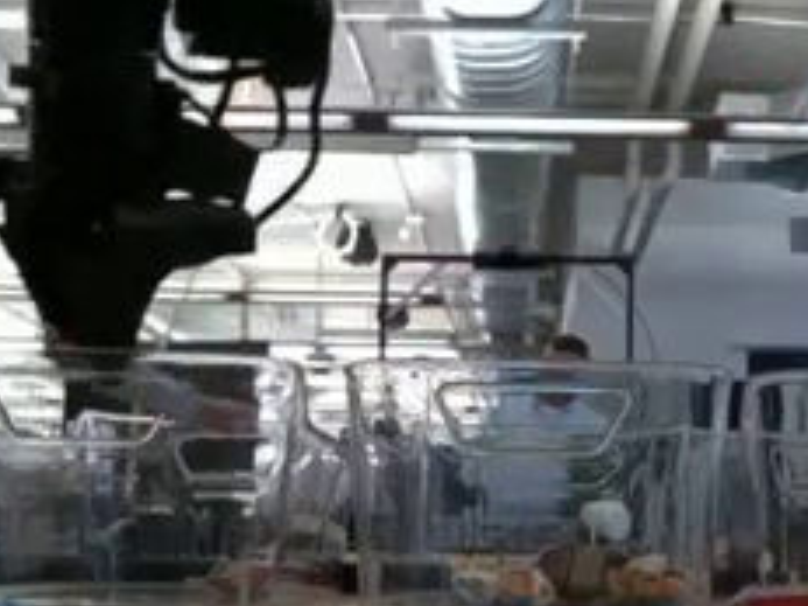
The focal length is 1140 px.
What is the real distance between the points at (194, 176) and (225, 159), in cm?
2.0
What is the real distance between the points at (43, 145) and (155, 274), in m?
0.074
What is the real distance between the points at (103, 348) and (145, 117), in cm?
11.0
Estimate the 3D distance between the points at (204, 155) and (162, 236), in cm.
10.1
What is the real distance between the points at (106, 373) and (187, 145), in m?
0.116
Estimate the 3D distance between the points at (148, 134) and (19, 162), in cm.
6.0
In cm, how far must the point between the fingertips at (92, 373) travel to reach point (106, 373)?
1.7
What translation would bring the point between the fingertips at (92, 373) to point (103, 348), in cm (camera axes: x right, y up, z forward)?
1.3, 1.1, -2.2
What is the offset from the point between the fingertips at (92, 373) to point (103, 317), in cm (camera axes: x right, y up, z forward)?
1.7, 2.5, -3.3
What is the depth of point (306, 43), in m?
0.538
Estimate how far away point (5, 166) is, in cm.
56.1
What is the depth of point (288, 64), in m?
0.550
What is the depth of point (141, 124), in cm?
52.1
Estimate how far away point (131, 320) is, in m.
0.549
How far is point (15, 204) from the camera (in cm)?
54.6
